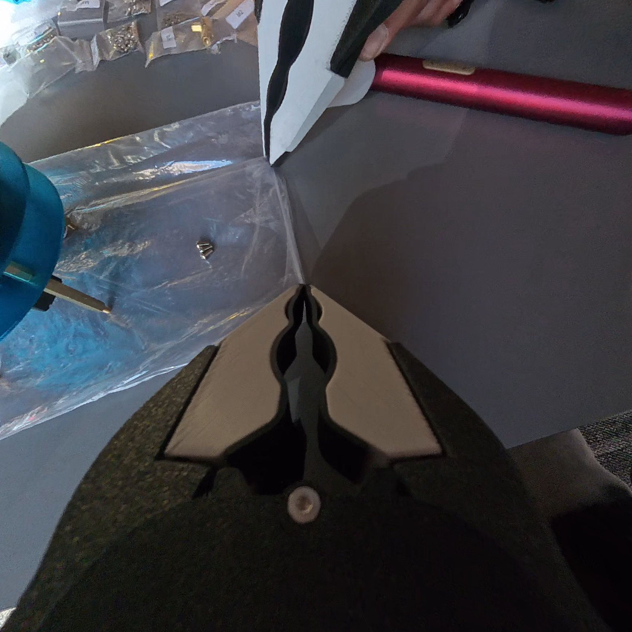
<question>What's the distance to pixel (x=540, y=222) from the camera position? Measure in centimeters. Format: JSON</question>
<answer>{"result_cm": 16.5}</answer>
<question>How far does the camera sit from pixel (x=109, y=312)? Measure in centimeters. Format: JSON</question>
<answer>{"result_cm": 16.8}</answer>
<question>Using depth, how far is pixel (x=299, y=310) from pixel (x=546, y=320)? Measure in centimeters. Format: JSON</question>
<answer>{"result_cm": 12.4}</answer>
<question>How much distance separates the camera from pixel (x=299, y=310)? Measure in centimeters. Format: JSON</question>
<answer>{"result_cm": 12.4}</answer>
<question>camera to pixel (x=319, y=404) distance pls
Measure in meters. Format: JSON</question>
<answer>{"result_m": 0.147}</answer>
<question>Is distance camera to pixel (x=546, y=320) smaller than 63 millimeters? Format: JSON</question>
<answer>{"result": false}</answer>
